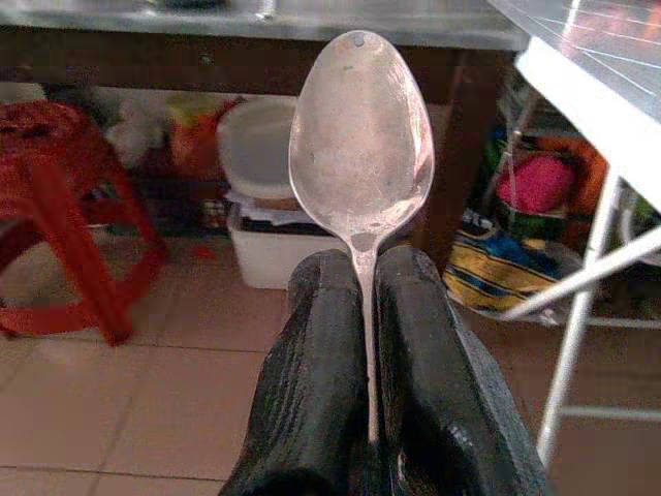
Comparing the point at (217, 161) and the point at (309, 195), the smaller distance from the camera belongs to the point at (309, 195).
Between the point at (202, 133) and the point at (529, 80), the greater distance from the camera belongs to the point at (202, 133).
For the point at (176, 130) versus the point at (276, 195), the deeper object is the point at (176, 130).
